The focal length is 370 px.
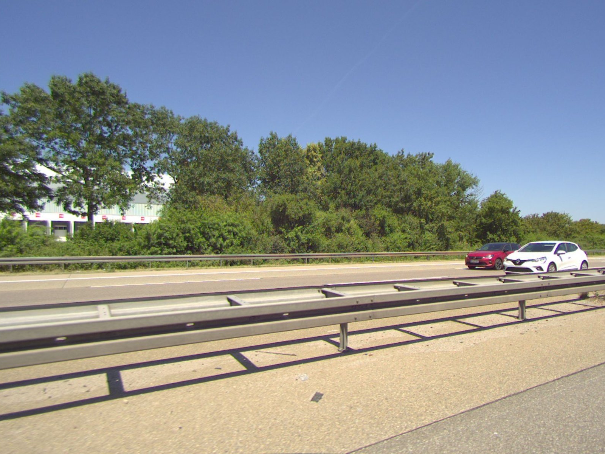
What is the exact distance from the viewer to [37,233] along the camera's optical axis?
21.5 metres

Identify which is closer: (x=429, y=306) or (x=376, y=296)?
(x=376, y=296)

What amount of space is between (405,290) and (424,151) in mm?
50013

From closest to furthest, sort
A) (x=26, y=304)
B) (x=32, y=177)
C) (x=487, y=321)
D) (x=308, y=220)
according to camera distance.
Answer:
(x=487, y=321) < (x=26, y=304) < (x=308, y=220) < (x=32, y=177)

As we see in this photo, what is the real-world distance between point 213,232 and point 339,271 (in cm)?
1191

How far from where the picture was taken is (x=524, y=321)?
246 inches

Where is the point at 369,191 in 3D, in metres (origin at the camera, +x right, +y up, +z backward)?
(6.23, 3.13, -34.30)

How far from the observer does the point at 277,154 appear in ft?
144

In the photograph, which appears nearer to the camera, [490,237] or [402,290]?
[402,290]

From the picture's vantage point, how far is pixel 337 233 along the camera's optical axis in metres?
30.9

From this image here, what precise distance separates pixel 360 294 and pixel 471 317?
2.62m

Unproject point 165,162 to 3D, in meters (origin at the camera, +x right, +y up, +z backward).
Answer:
(-12.86, 5.81, -35.25)

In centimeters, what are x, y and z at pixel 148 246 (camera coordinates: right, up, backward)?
(-949, -112, -2301)

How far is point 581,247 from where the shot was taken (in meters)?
15.7

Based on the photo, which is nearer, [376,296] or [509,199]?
[376,296]

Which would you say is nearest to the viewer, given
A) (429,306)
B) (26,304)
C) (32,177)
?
(429,306)

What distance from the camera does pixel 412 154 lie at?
174 ft

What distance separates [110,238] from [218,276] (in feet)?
38.4

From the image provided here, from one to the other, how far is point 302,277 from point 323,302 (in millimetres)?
10185

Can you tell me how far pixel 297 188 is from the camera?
34502 millimetres

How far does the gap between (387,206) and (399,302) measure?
32.5 metres

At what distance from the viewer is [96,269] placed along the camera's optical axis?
1859 centimetres

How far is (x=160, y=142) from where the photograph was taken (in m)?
35.5
